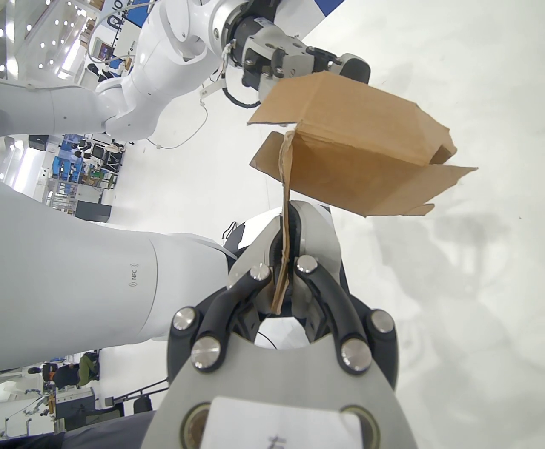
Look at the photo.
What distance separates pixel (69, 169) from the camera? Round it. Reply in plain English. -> Pixel (69, 169) sits 3.8 metres from the camera.
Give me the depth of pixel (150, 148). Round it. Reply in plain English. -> Along the camera's viewing axis, pixel (150, 148) is 3.5 metres out.
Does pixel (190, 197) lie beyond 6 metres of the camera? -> no
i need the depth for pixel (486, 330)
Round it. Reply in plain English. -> Pixel (486, 330) sits 0.2 metres from the camera.
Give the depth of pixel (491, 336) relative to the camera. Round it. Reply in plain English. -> Pixel (491, 336) is at a depth of 0.2 metres.
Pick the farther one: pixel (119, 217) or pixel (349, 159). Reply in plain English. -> Checking pixel (119, 217) against pixel (349, 159), the farther from the camera turns out to be pixel (119, 217).
